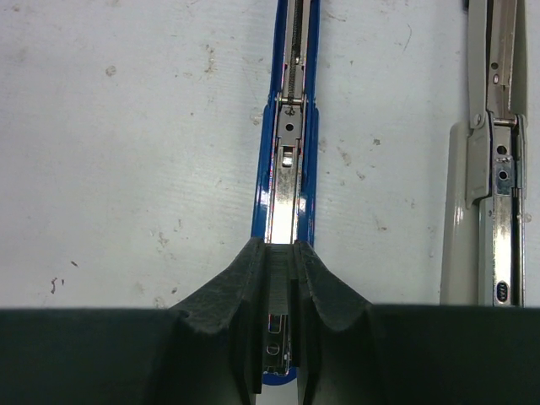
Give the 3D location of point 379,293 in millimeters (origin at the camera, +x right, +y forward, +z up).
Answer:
(60, 199, -50)

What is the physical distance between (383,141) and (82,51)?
0.193 m

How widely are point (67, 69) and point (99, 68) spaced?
0.066 feet

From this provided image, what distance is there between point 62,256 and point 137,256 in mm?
44

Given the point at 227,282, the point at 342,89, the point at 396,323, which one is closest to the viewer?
the point at 396,323

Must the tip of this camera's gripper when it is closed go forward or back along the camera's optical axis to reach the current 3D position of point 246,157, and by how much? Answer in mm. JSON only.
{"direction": "forward", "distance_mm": 65}

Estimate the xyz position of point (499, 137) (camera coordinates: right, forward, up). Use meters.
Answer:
(0.118, 0.182, 0.034)

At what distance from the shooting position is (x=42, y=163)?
221 millimetres

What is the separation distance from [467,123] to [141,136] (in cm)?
18.8

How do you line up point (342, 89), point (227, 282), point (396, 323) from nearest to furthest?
point (396, 323) < point (227, 282) < point (342, 89)

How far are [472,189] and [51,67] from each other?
0.843ft

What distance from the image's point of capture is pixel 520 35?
187 millimetres

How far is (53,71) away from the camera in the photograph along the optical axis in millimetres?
230

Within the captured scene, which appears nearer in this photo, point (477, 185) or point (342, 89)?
point (477, 185)

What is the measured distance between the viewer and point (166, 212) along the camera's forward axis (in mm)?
213

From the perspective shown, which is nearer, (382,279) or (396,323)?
(396,323)

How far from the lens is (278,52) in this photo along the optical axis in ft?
0.640

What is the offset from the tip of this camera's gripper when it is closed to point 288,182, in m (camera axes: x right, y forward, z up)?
(0.006, 0.032, 0.028)

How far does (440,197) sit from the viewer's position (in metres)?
0.204

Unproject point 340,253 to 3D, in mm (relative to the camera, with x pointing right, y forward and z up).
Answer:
(40, 203, -28)

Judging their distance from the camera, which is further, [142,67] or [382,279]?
[142,67]

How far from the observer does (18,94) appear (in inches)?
9.01

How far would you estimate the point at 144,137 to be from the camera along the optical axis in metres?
0.220

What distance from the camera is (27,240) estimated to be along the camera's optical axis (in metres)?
0.215

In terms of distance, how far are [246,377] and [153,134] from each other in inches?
6.91

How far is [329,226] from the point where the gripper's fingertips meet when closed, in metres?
0.064

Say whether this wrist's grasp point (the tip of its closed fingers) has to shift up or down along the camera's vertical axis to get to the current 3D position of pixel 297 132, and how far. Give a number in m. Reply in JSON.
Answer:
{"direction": "up", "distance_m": 0.053}
